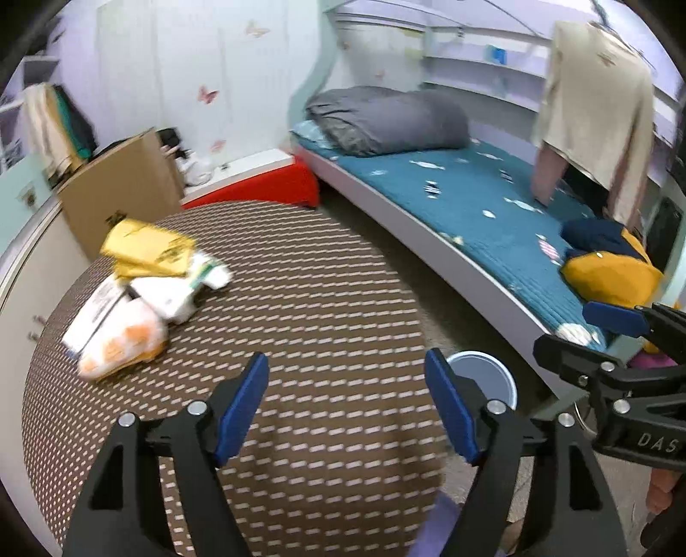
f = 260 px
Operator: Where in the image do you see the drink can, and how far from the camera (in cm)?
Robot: not in view
Operator: Tell me how far into the scene the white packet near (180, 291) sits, measured from the camera.
Robot: approx. 20.5cm
Operator: Find the brown patterned table and give the pixel.
Robot: (300, 300)
Operator: What's the distance from my viewpoint to the yellow packet?
Robot: approx. 18.8cm
Operator: Which is the more faraway one, the spot at pixel (176, 328) or the blue cover near (493, 214)?
Robot: the blue cover near (493, 214)
